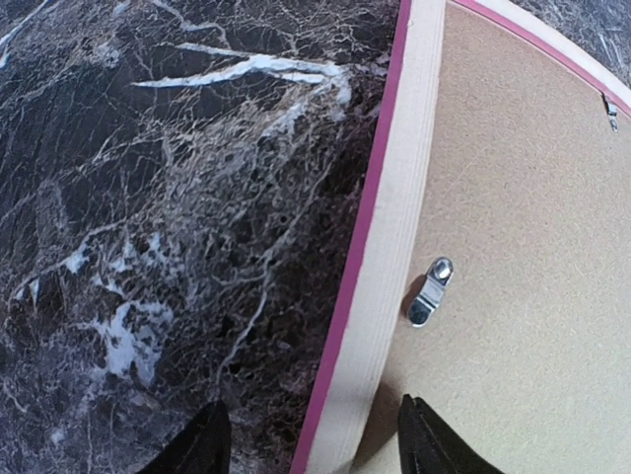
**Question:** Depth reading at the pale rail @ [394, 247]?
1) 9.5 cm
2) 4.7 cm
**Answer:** 1

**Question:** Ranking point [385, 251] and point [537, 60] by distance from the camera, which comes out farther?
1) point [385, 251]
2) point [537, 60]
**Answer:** 2

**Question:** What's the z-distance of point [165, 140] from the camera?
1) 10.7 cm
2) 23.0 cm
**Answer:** 1

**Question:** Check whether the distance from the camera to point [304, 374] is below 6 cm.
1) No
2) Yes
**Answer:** 1

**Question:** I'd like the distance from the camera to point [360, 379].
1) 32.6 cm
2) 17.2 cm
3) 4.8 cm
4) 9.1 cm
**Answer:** 4

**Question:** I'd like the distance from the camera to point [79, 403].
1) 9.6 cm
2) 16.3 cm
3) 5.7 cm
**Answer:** 1

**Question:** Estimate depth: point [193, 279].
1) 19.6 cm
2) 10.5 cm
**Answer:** 2

